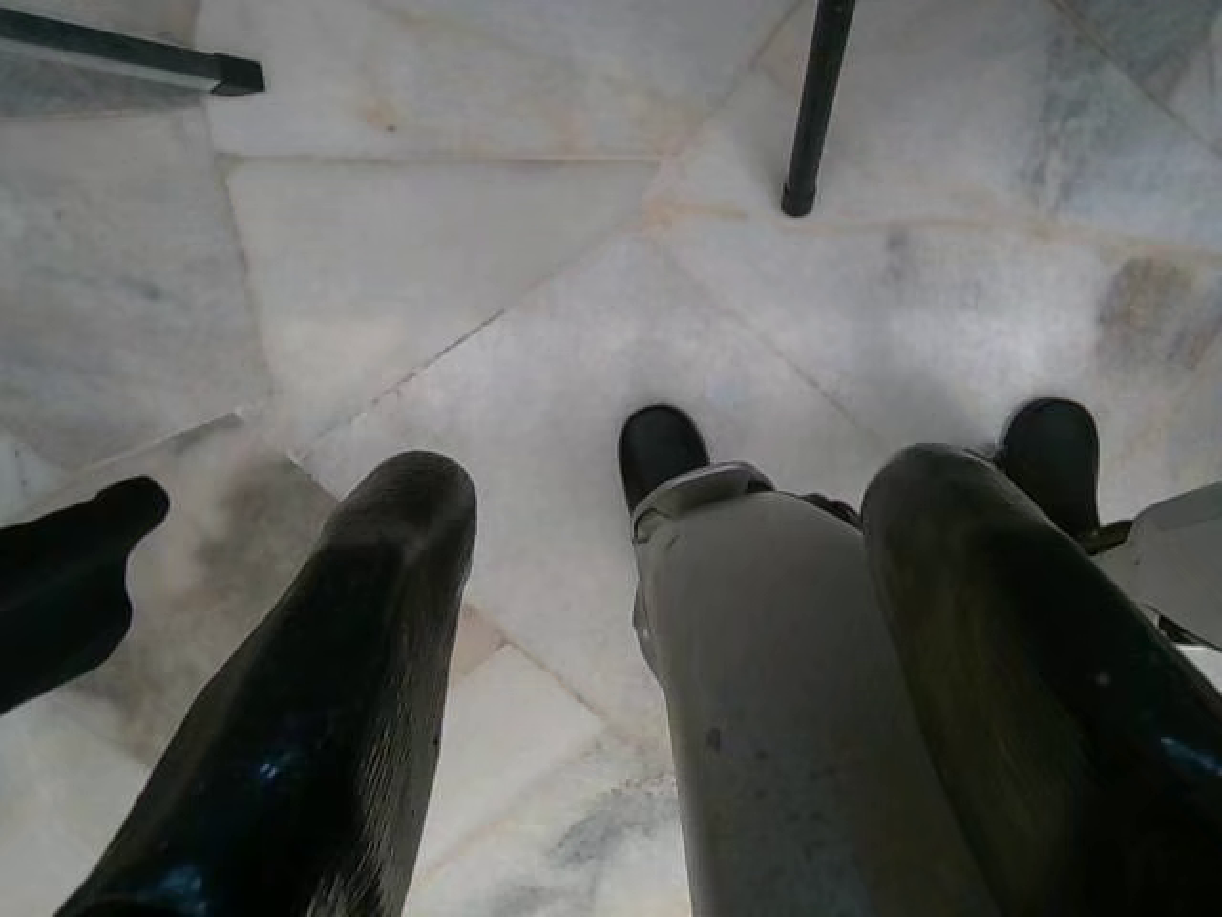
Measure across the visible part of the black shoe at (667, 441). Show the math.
True size ≈ 6.5 cm
Edges: (620, 470), (694, 425)
Size in pixels = sqrt((694 - 620)^2 + (470 - 425)^2) = 87 px
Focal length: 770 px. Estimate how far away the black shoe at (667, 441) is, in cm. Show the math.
Distance = focal length * true size / size in pixels = 770 * 6.5 / 87 = 57.5 cm
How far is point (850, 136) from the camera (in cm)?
55.9
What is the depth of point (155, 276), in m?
0.59
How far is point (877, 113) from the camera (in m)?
0.56
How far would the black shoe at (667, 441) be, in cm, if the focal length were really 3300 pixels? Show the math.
Distance = focal length * true size / size in pixels = 3300 * 6.5 / 87 = 246.6 cm
